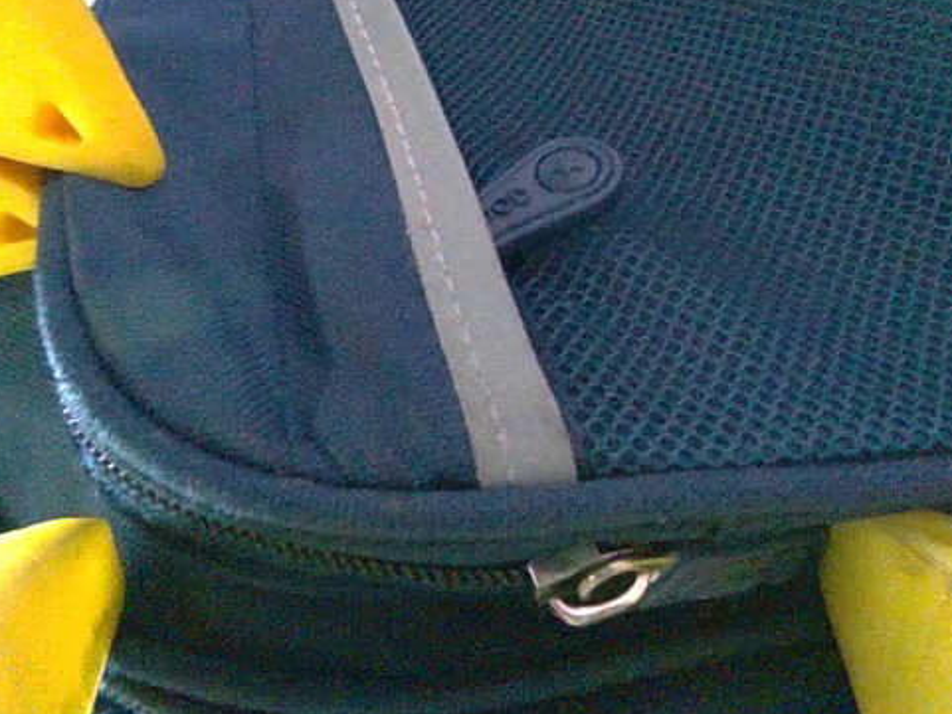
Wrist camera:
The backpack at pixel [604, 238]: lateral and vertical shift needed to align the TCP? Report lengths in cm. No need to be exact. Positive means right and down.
[2, -3]
